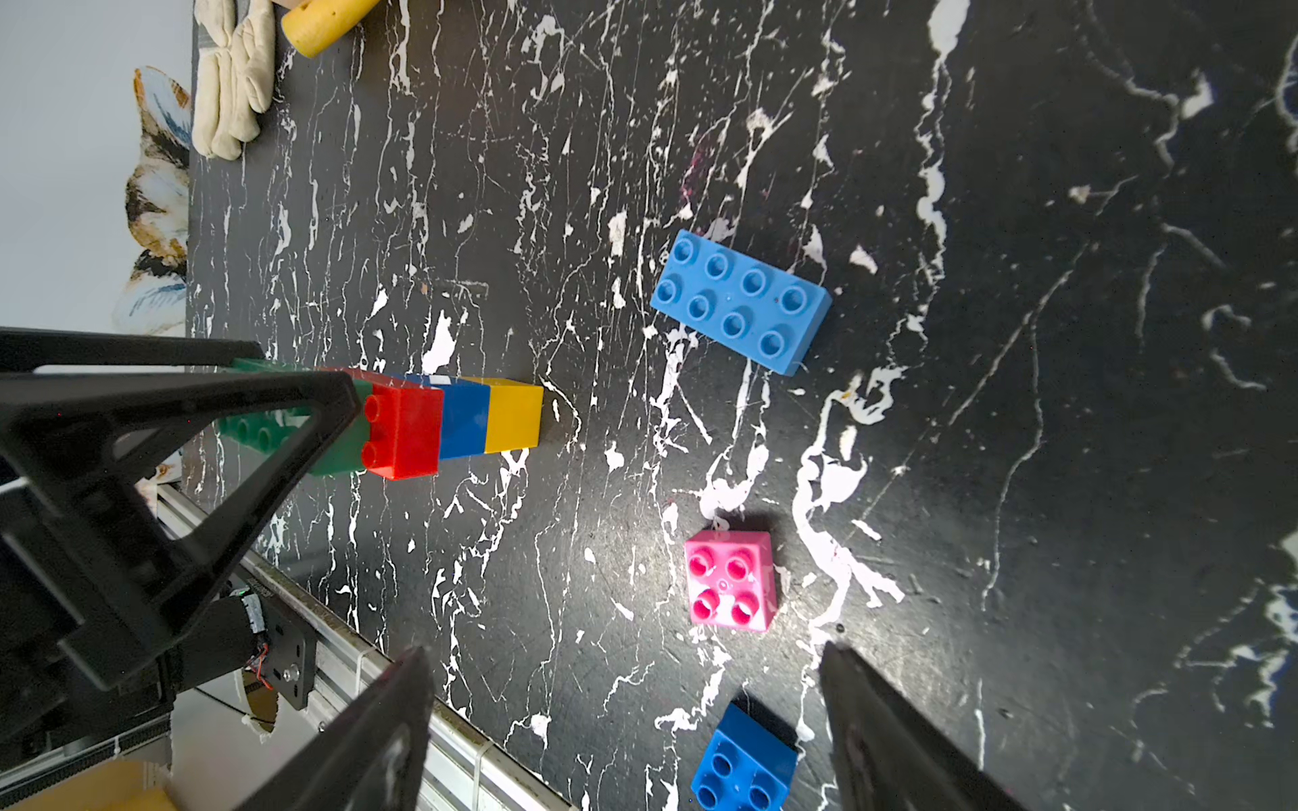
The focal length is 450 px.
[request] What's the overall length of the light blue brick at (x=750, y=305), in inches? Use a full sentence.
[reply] The longest measurement of the light blue brick at (x=750, y=305) is around 2.5 inches.
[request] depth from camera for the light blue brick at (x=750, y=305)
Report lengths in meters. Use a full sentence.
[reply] The distance from the camera to the light blue brick at (x=750, y=305) is 0.172 meters.
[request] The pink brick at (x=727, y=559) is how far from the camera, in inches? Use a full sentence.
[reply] The distance from the camera to the pink brick at (x=727, y=559) is 6.9 inches.
